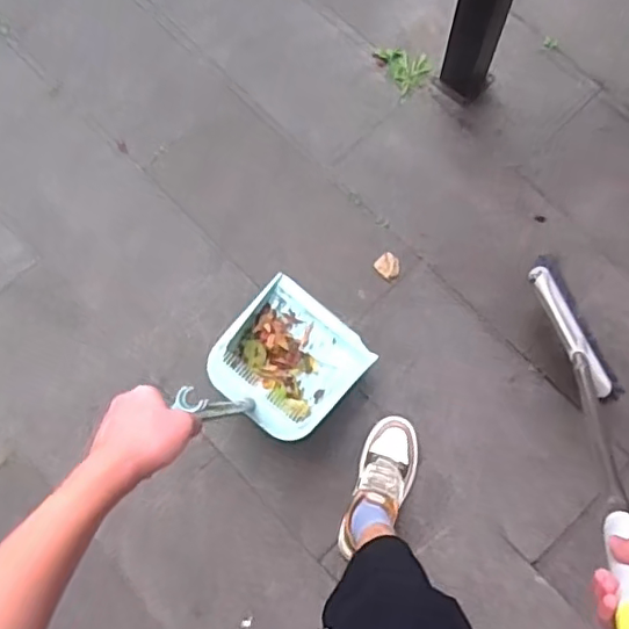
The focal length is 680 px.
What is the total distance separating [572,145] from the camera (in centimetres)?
158.9

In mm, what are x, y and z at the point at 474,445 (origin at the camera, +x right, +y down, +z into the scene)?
(329, 269, 1391)

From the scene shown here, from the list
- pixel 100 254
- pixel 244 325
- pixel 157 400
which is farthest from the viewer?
pixel 100 254

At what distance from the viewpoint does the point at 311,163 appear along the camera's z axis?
1577 mm

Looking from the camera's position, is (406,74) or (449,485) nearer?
(449,485)

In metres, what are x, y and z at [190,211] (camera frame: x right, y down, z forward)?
(-0.285, -0.237, 1.571)

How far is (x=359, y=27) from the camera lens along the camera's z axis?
1.72 meters

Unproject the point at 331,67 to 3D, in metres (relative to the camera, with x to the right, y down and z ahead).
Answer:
(0.042, -0.609, 1.681)

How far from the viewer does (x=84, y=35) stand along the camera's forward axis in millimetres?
1695

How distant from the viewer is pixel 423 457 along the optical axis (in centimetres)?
140.8

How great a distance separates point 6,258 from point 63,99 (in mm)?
413

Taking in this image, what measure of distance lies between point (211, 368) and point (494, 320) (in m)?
0.64

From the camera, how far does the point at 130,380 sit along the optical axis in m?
1.52

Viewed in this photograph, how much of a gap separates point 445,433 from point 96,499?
39.94 inches

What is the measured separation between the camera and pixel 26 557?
45.5 cm

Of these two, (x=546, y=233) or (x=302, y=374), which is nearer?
(x=302, y=374)

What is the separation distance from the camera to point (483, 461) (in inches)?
54.26

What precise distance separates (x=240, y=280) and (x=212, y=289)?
0.07 metres

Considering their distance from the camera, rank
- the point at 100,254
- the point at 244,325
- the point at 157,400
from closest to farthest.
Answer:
the point at 157,400 → the point at 244,325 → the point at 100,254

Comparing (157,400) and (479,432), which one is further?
(479,432)

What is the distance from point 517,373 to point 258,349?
1.789 ft

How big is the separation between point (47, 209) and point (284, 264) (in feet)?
1.85

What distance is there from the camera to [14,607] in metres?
0.44
